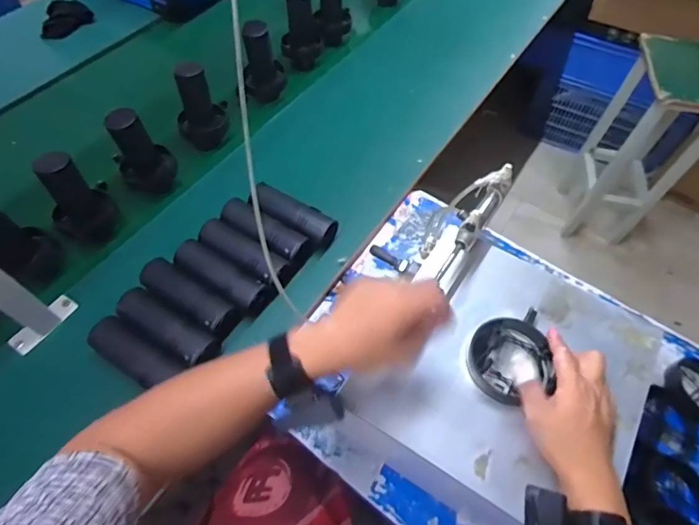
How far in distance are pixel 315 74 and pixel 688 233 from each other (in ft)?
4.60

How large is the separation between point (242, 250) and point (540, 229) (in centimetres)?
138.6

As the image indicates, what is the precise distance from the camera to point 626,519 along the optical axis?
0.39 metres

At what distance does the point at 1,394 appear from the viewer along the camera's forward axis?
26.55 inches

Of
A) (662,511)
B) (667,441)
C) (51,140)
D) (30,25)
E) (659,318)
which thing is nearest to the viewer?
(662,511)

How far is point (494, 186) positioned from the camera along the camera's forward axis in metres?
0.59

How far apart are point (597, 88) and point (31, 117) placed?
6.239ft

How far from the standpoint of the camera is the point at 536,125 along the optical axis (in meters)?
1.95

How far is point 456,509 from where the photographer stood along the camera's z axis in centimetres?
58.7

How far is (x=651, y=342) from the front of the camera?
547 millimetres

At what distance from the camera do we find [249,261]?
70.5 centimetres

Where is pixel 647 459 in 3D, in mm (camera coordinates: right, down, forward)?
(386, 256, 573)

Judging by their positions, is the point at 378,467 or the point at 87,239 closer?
the point at 378,467

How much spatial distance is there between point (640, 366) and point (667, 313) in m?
1.36

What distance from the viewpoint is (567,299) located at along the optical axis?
57.6 centimetres

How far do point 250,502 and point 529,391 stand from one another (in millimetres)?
439

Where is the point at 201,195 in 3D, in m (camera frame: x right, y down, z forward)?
(-0.285, -0.130, 0.854)

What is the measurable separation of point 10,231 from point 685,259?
6.335 ft

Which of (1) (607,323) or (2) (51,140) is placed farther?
(2) (51,140)

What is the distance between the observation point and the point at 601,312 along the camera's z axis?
22.36 inches

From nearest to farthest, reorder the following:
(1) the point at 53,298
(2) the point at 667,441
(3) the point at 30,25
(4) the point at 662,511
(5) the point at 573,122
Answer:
1. (4) the point at 662,511
2. (2) the point at 667,441
3. (1) the point at 53,298
4. (3) the point at 30,25
5. (5) the point at 573,122

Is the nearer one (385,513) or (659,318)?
(385,513)

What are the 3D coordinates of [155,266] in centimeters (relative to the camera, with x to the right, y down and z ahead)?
(-30.1, 0.6, 68.8)
